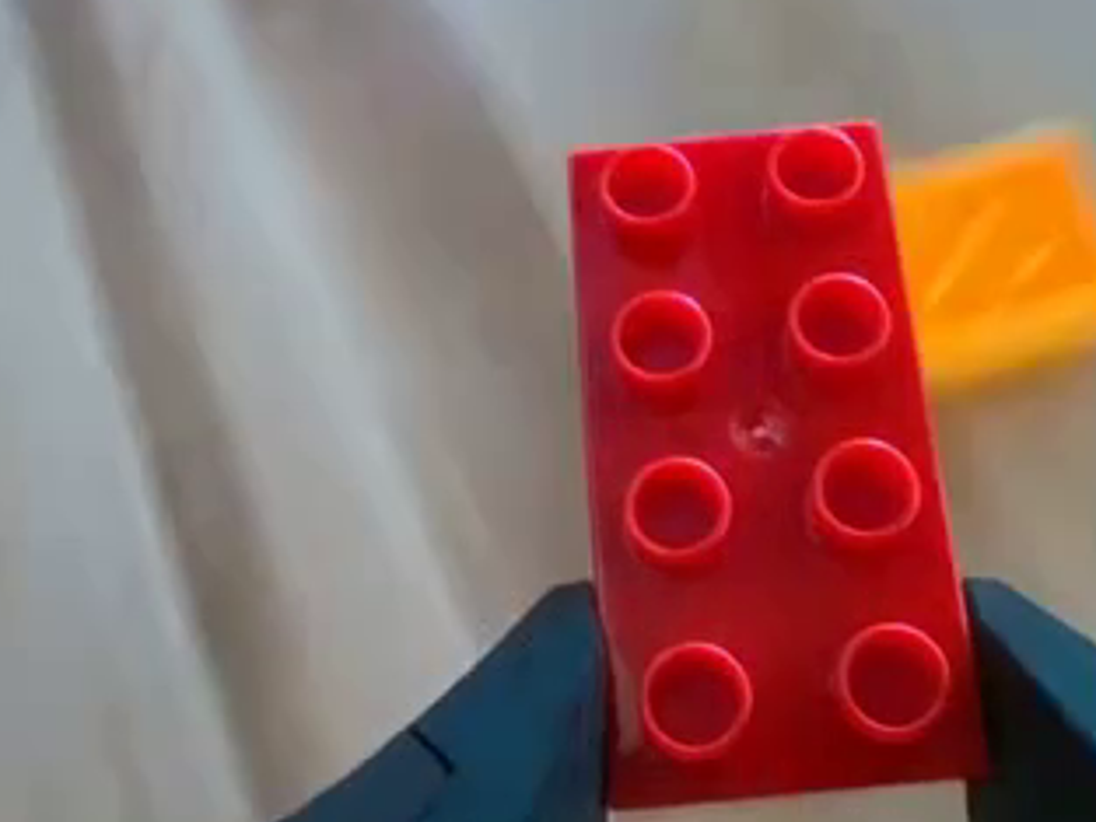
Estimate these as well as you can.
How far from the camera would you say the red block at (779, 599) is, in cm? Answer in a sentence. From the lens, the red block at (779, 599) is about 9.6 centimeters away.
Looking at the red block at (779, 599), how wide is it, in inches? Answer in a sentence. The red block at (779, 599) measures 1.2 inches across.
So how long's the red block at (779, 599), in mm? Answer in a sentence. The real-world length of the red block at (779, 599) comes to approximately 62 millimeters.
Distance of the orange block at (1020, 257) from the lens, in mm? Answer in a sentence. The estimated depth of the orange block at (1020, 257) from the camera is 184 millimeters.
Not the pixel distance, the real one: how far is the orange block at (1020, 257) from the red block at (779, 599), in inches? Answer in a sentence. As the crow flies, the orange block at (1020, 257) to the red block at (779, 599) is 4.3 inches.
